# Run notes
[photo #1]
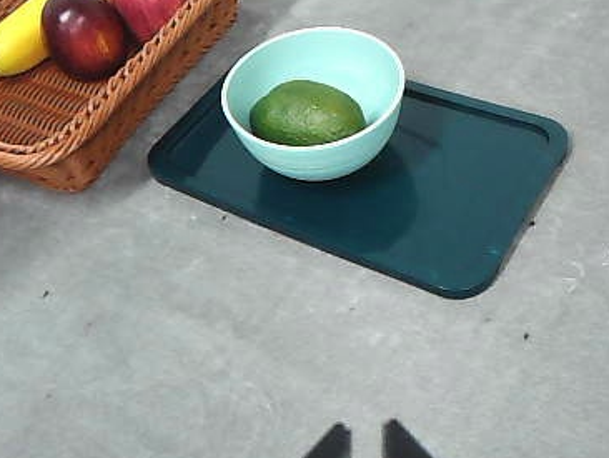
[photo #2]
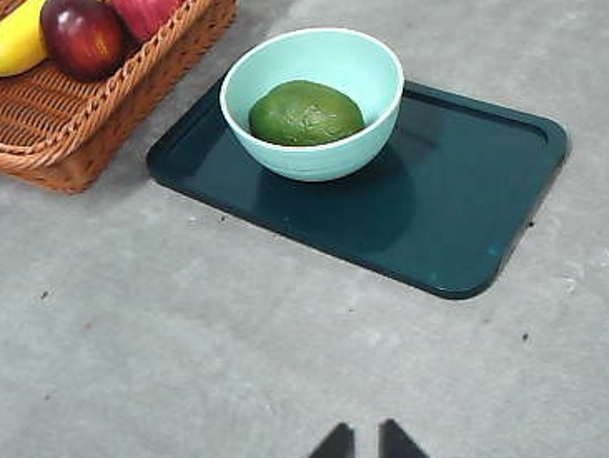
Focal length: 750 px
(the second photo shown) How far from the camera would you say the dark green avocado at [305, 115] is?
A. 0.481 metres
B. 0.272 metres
A.

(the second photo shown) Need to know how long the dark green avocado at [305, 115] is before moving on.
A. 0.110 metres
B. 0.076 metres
B.

